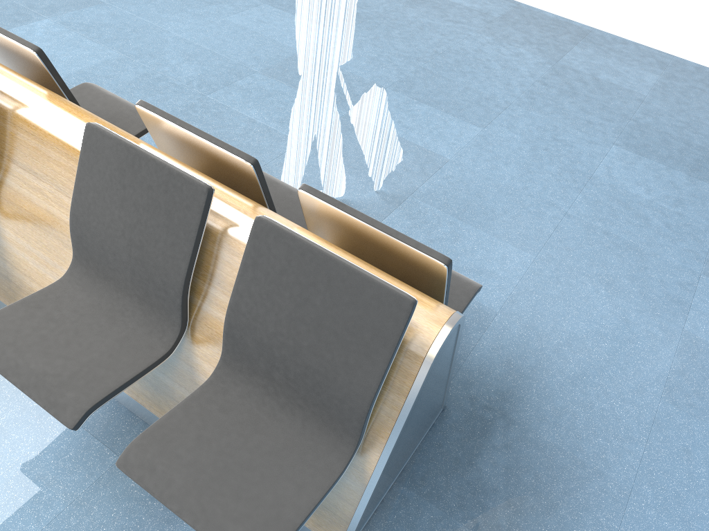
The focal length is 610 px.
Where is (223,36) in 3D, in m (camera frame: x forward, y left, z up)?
(4.46, 0.95, 1.66)

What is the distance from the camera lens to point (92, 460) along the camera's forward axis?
2.00m

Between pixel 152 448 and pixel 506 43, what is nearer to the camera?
pixel 152 448

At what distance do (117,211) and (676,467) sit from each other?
216 centimetres

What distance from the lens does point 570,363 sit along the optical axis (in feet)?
8.51

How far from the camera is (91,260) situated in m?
1.99

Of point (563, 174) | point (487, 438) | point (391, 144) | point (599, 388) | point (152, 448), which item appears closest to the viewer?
point (152, 448)

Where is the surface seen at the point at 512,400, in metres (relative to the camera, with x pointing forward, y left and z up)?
(2.41, -0.62, -0.53)

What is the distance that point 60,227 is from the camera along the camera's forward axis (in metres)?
2.09

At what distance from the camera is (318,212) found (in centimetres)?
179

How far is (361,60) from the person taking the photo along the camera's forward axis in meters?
4.48

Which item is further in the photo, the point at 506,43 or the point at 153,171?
the point at 506,43

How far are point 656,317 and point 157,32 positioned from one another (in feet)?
12.2

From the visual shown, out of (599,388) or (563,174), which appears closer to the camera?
(599,388)

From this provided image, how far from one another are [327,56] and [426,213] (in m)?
1.00

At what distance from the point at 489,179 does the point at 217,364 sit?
223 cm

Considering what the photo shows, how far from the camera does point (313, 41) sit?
2528 mm

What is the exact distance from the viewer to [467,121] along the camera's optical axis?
4.03 m

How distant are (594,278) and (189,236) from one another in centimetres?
210

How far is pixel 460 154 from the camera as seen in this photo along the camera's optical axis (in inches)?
146

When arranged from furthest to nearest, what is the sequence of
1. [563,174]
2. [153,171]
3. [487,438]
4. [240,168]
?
[563,174]
[487,438]
[240,168]
[153,171]

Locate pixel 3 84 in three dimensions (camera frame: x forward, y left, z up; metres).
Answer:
(2.12, 1.21, 0.63)

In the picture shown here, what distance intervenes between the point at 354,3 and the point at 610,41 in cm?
385
